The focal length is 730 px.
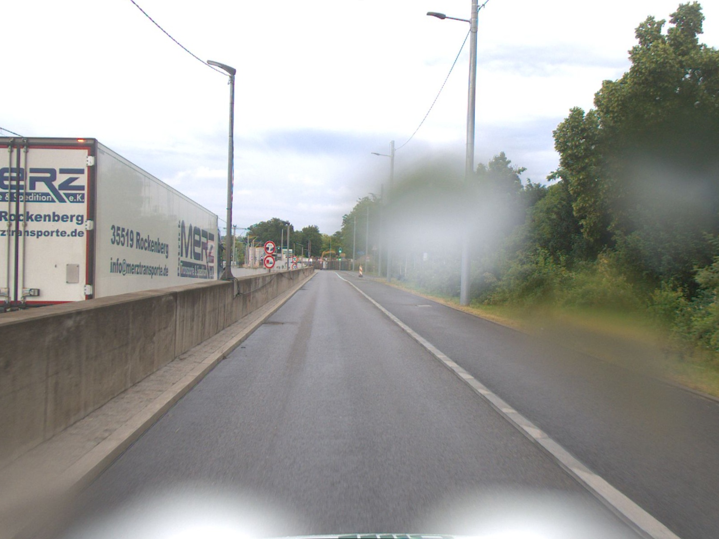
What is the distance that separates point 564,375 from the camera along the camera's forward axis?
31.5 ft

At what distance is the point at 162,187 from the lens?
17.2 meters

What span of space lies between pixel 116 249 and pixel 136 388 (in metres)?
6.29

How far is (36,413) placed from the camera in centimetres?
538

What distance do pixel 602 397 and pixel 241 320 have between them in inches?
409

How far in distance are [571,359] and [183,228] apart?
11.9 meters

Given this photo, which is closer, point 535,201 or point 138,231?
point 138,231

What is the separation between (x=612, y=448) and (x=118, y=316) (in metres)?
4.80

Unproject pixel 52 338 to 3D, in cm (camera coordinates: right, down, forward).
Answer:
(-237, 51, 561)

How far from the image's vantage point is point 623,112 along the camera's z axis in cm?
2352

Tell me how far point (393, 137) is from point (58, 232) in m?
48.5

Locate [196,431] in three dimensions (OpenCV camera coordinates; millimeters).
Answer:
(-1444, 1364, 6418)

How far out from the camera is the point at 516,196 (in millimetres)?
37538

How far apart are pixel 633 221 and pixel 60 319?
21.6 meters

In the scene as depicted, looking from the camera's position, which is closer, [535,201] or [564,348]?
[564,348]

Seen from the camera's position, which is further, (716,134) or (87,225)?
(716,134)

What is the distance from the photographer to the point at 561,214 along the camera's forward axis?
2980 cm

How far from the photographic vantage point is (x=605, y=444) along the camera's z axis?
5954mm

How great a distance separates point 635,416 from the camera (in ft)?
23.2

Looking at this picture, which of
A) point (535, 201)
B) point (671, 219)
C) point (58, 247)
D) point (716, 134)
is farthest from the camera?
point (535, 201)

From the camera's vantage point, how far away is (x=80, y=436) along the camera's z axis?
5.73 m

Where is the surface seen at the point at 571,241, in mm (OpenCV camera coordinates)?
(8539, -1060, 29281)

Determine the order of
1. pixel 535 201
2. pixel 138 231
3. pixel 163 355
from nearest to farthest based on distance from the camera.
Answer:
pixel 163 355, pixel 138 231, pixel 535 201
